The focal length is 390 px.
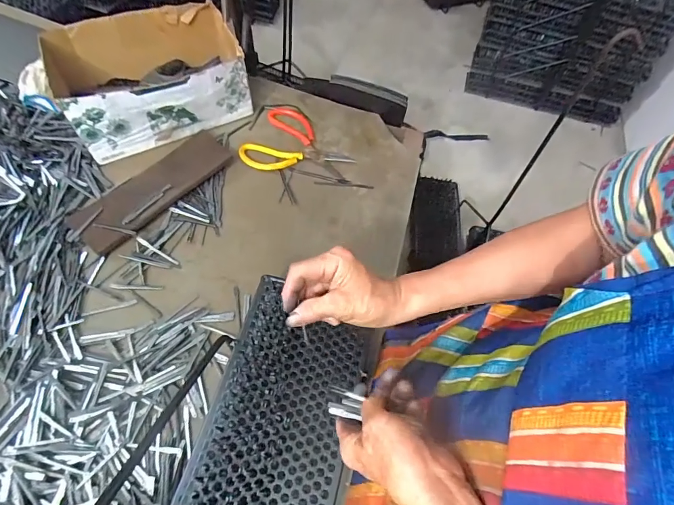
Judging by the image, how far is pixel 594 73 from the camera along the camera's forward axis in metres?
1.43

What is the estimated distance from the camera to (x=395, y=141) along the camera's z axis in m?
0.70

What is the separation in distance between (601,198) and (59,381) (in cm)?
57.9

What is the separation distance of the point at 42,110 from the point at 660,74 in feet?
5.78

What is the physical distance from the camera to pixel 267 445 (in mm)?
365

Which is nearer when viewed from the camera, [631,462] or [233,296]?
[631,462]

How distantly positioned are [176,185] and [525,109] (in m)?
1.50

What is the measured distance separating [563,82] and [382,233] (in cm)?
132.7

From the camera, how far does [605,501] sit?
18.4 cm

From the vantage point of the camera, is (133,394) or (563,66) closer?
(133,394)

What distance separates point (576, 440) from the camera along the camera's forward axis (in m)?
0.21

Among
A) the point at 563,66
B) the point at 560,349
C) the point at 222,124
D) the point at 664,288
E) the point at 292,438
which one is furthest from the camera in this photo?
the point at 563,66

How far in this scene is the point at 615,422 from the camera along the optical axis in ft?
0.65

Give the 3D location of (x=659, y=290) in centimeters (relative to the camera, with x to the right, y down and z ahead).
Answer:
(17.6, 2.2, 21.6)

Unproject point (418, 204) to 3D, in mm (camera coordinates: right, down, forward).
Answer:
(258, -151, 1256)

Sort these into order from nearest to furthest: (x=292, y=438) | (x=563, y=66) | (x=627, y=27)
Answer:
(x=292, y=438) → (x=627, y=27) → (x=563, y=66)

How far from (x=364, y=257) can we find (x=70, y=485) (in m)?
0.43

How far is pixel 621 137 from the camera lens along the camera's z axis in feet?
4.95

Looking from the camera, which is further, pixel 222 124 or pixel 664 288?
pixel 222 124

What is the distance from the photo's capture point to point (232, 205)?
1.994ft

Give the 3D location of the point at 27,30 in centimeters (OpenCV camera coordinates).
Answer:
(-63.0, -45.0, 79.7)

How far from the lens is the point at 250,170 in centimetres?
64.7

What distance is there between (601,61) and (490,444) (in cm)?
158.2
